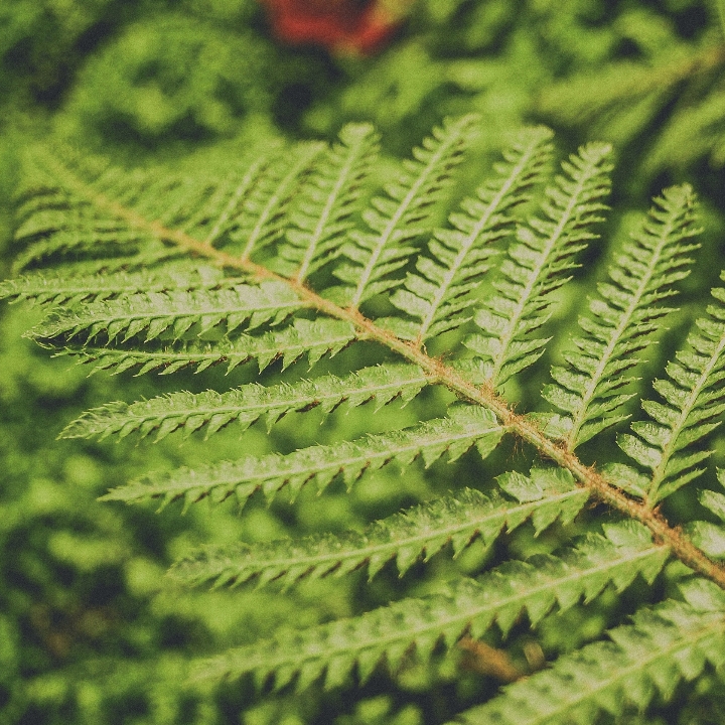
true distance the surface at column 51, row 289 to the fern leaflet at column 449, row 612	0.106 m
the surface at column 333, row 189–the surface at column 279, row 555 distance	0.086 m
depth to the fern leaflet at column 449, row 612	0.148 m
